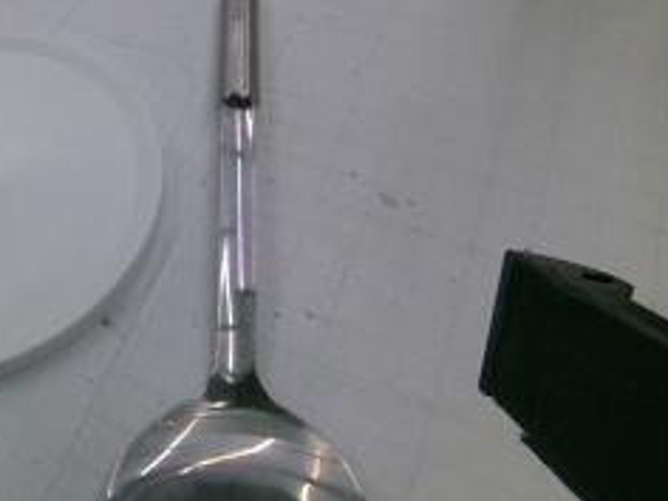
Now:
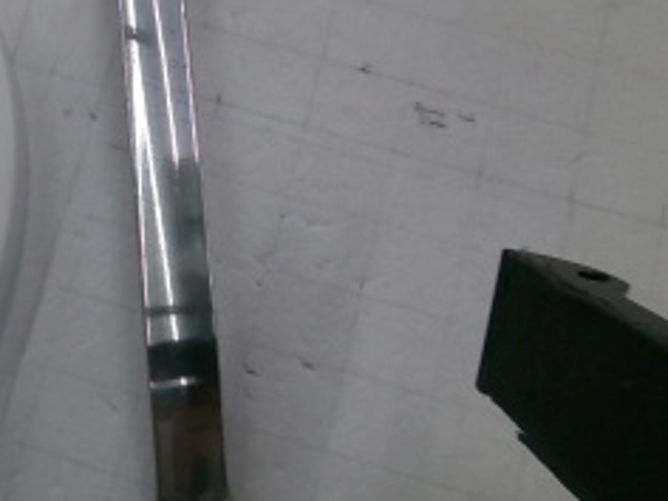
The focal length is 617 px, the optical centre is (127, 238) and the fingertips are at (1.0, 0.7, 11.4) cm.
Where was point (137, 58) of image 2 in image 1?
[228, 156]
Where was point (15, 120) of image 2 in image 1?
[162, 182]
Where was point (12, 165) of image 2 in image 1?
[158, 196]
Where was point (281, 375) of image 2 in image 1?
[293, 318]
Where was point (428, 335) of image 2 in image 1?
[381, 308]
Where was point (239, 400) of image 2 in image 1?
[267, 329]
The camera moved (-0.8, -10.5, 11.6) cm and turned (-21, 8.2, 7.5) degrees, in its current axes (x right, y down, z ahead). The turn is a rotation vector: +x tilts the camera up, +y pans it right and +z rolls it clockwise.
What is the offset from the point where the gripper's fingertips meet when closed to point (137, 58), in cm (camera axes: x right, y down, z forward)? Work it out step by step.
Match in image 1: (228, 156)
Lens distortion: small
Corrected for the turn = (228, 156) rotated by (21, -8.2, -7.5) degrees = (116, -104)
Parallax in y = -104 − 58 = -162 px
Pixels from centre = -104 − 238 = -342 px
Depth = (focal length × move down − pixels from centre × move ahead) ÷ parallax = (617 × (-10.5) − (-342) × 11.6) ÷ (-162) = (-6478.5 − (-3967.2)) ÷ (-162) = -2511.3 ÷ (-162) = 15.5 cm
Right of the camera = (x − centre x) × depth ÷ focal length = (137 − 127) × 15.5 ÷ 617 = 0.3 cm
Down from the camera = (y − centre y) × depth ÷ focal length = (58 − 238) × 15.5 ÷ 617 = -4.5 cm
Offset = (right, down, depth) − fingertips = (0.3, -4.5, 15.5) − (1.0, 0.7, 11.4) = (-0.7, -5.2, 4.1) cm
Between the fingers? no
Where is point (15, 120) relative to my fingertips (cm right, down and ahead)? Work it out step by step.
Match in image 1: (162, 182)
Lens distortion: small
Corrected for the turn = (162, 182) rotated by (21, -8.2, -7.5) degrees = (47, -64)
Parallax in y = -64 − 120 = -184 px
Pixels from centre = -64 − 238 = -302 px
Depth = (focal length × move down − pixels from centre × move ahead) ÷ parallax = (617 × (-10.5) − (-302) × 11.6) ÷ (-184) = (-6478.5 − (-3503.2)) ÷ (-184) = -2975.3 ÷ (-184) = 16.2 cm
Right of the camera = (x − centre x) × depth ÷ focal length = (15 − 127) × 16.2 ÷ 617 = -2.9 cm
Down from the camera = (y − centre y) × depth ÷ focal length = (120 − 238) × 16.2 ÷ 617 = -3.1 cm
Offset = (right, down, depth) − fingertips = (-2.9, -3.1, 16.2) − (1.0, 0.7, 11.4) = (-3.9, -3.8, 4.8) cm
Between the fingers? no
